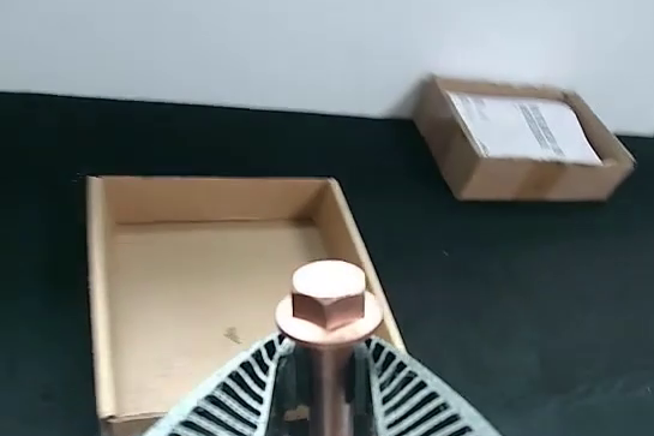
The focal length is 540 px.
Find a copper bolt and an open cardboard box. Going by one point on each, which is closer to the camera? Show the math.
Copper bolt: at (328, 310), depth ~ 11.1 cm
Open cardboard box: at (204, 285), depth ~ 33.4 cm
Compare the depths: 11.1 < 33.4
Closer to the camera: copper bolt
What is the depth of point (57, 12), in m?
0.38
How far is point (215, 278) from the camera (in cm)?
34.0
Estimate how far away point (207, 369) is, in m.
0.30
